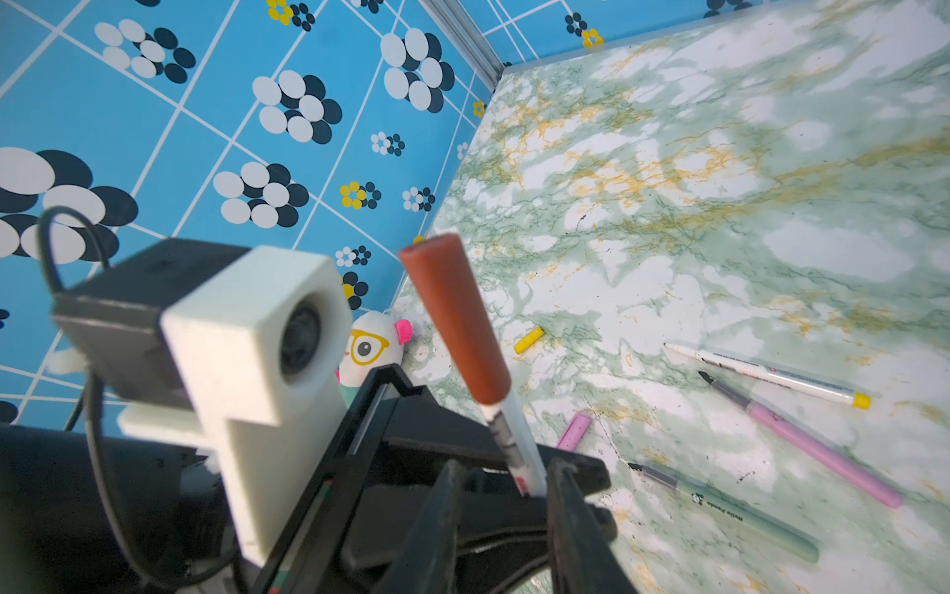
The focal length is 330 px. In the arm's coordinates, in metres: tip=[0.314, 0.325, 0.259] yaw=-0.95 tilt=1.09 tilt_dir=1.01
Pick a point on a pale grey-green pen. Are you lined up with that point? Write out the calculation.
Pale grey-green pen: pixel (690, 491)
Going straight down, the gripper lands at: (514, 480)
Offset right in the image ≈ 0.013 m
Offset up in the image ≈ -0.004 m
Image right, in the arm's axes = (cos(yaw), sin(yaw)) = (cos(-0.95), sin(-0.95)) = (0.582, -0.813)
Image up, in the arm's axes = (-sin(yaw), cos(yaw)) = (0.813, 0.582)
Move = offset right · image right + offset up · image up = 0.013 · (0.582, -0.813) + (-0.004) · (0.813, 0.582) = (0.004, -0.013) m
Target = tip + move = (0.314, 0.325) + (0.004, -0.013) = (0.318, 0.312) m
Distance to move = √(0.004² + (-0.013)²) = 0.014 m
Lined up (within 0.02 m)? 0.014 < 0.02, so yes
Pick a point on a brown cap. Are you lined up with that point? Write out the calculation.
Brown cap: pixel (433, 261)
Going straight down, the gripper lands at: (514, 480)
Offset right in the image ≈ 0.024 m (as if seen from straight overhead; perspective puts the point's pixel left of the landing spot)
Offset up in the image ≈ 0.033 m
Image right, in the arm's axes = (cos(yaw), sin(yaw)) = (cos(-0.95), sin(-0.95)) = (0.582, -0.813)
Image up, in the arm's axes = (-sin(yaw), cos(yaw)) = (0.813, 0.582)
Move = offset right · image right + offset up · image up = 0.024 · (0.582, -0.813) + 0.033 · (0.813, 0.582) = (0.041, 0.000) m
Target = tip + move = (0.314, 0.325) + (0.041, 0.000) = (0.355, 0.325) m
Distance to move = √(0.041² + 0.000²) = 0.041 m
Lined up (within 0.02 m)? 0.041 ≥ 0.02, so no
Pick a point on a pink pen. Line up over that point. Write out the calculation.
Pink pen: pixel (846, 469)
Going straight down, the gripper lands at: (514, 480)
Offset right in the image ≈ 0.105 m
Offset up in the image ≈ 0.008 m
Image right, in the arm's axes = (cos(yaw), sin(yaw)) = (cos(-0.95), sin(-0.95)) = (0.582, -0.813)
Image up, in the arm's axes = (-sin(yaw), cos(yaw)) = (0.813, 0.582)
Move = offset right · image right + offset up · image up = 0.105 · (0.582, -0.813) + 0.008 · (0.813, 0.582) = (0.068, -0.081) m
Target = tip + move = (0.314, 0.325) + (0.068, -0.081) = (0.382, 0.244) m
Distance to move = √(0.068² + (-0.081)²) = 0.106 m
Already lined up (within 0.02 m)? 0.106 ≥ 0.02, so no
